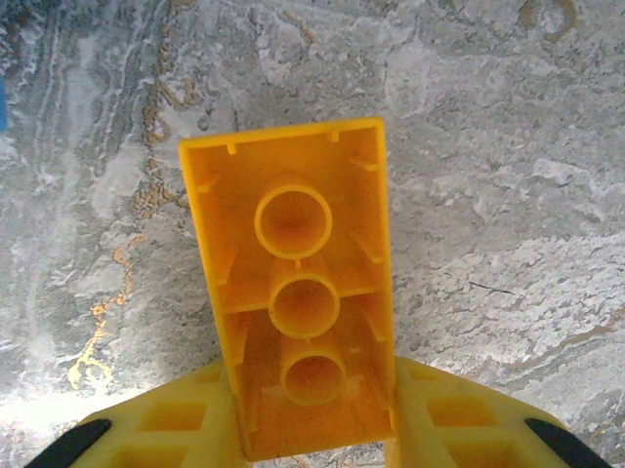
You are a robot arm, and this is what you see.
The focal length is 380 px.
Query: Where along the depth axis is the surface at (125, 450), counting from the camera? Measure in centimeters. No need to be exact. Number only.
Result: 6
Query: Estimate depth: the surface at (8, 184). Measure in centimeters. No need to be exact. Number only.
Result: 8
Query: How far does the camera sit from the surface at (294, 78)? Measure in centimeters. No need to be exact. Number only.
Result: 8
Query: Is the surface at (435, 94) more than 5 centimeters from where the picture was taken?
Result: yes
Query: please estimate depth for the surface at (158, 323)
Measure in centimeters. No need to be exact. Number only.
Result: 9
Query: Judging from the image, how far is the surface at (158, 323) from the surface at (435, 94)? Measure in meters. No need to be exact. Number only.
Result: 0.08
